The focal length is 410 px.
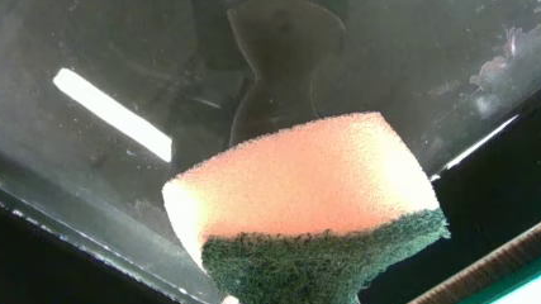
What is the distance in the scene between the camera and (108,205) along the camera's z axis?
0.563 feet

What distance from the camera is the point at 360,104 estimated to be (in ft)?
0.479

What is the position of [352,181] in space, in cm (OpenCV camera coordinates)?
(1.7, 0.6, 8.6)

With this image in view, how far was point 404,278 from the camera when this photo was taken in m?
0.151

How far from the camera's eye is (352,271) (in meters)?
0.075

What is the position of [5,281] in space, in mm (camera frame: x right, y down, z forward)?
(-96, 47, 154)

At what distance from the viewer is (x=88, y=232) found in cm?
17.9

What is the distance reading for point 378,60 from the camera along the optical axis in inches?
5.40

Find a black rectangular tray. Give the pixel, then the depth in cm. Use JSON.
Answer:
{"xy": [137, 32], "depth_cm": 13.3}

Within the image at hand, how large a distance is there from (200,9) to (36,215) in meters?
0.111

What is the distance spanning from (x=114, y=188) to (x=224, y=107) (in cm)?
5.8

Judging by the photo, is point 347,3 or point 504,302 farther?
point 504,302

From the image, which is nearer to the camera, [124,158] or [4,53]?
[4,53]

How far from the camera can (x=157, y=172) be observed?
162mm

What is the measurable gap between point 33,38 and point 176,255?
10.3cm

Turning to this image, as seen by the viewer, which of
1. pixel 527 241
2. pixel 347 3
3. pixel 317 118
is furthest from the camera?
pixel 527 241

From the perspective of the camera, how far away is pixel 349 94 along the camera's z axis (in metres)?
0.144

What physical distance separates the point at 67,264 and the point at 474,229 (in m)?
0.159
